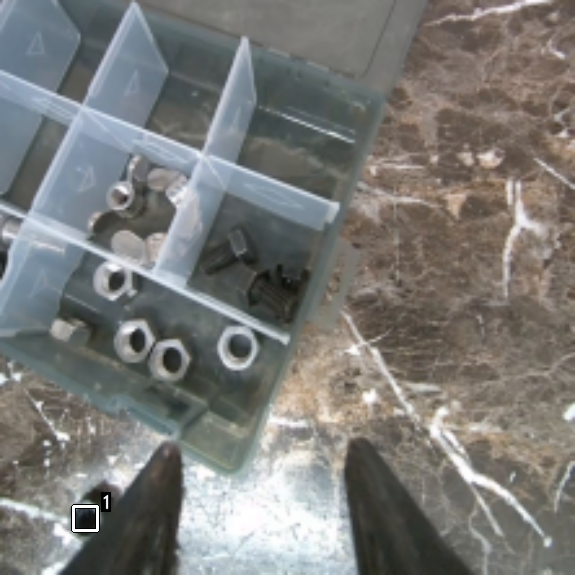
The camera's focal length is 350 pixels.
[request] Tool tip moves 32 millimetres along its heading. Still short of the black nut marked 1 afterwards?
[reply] Yes
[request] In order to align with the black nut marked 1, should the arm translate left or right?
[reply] I'm going with left.
